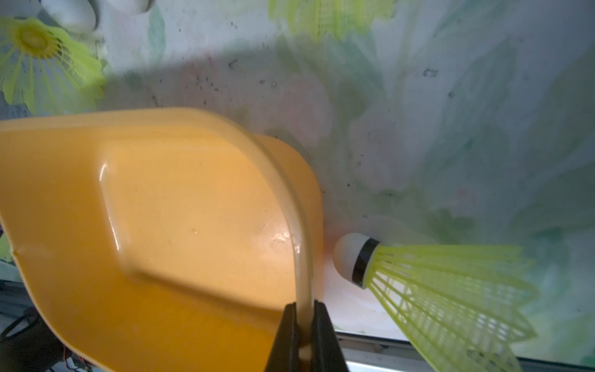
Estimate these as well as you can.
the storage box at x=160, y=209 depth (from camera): 0.185 m.
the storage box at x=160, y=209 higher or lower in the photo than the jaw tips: Higher.
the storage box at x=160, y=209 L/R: Left.
